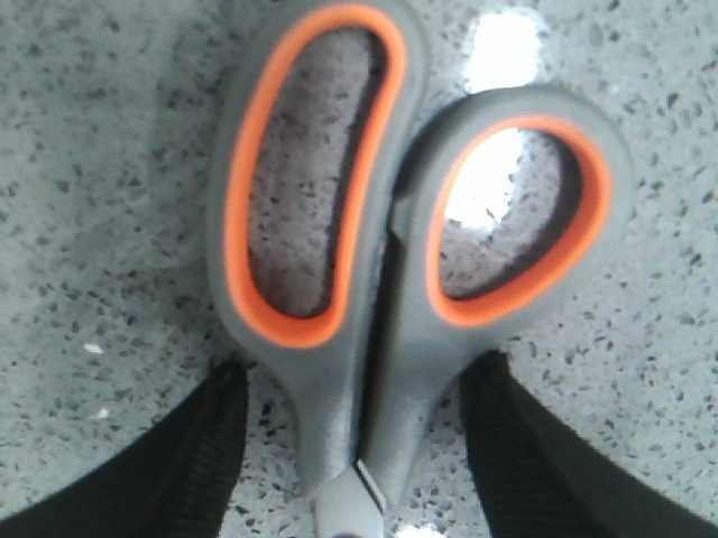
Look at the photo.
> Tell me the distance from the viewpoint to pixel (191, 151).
11.2 cm
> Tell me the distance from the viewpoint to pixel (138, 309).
12.1 cm
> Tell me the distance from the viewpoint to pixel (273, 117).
11.1 cm
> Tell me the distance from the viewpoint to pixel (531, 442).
8.4 cm
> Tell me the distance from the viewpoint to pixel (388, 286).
11.3 cm
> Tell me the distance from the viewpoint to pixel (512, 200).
11.5 cm
